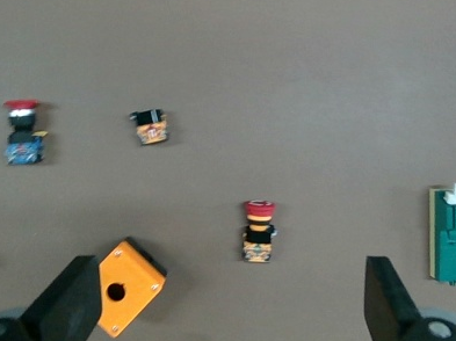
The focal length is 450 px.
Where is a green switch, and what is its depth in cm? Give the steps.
Location: (454, 217)
Opposite edges: (453, 188), (453, 284)
Span in pixels = 284 - 188 = 96 px
Real span: about 13.0 cm
Depth = focal length * real span / span in pixels = 450 * 13.0 / 96 = 60.9 cm
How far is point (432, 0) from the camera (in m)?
0.630
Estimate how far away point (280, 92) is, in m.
0.604
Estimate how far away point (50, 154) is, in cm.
57.1
